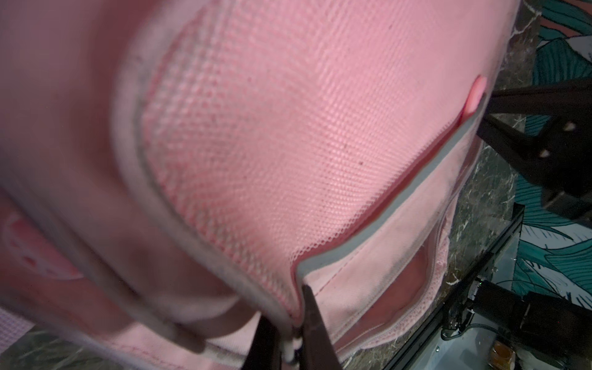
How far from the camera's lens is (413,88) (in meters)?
0.084

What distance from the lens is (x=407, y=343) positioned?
315 mm

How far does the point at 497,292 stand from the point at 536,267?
35.5 cm

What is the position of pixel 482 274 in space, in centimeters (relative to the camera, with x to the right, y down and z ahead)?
(39.5, 18.4, 42.6)

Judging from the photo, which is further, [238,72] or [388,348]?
[388,348]

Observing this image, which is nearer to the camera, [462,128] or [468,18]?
[468,18]

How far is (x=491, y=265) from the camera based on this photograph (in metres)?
0.449

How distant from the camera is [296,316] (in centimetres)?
7.6

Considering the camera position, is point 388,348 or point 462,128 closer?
point 462,128

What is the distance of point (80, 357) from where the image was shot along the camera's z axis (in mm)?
114

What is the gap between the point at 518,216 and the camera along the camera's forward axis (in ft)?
1.773

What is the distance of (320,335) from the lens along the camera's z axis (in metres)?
0.065

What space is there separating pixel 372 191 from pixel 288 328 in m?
0.061

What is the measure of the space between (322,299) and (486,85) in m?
0.165

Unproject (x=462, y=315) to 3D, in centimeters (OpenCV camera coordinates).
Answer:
(31.9, 23.8, 38.6)

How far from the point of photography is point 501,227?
0.471m

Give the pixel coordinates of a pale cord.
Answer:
(290,347)

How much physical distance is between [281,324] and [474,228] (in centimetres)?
46.6
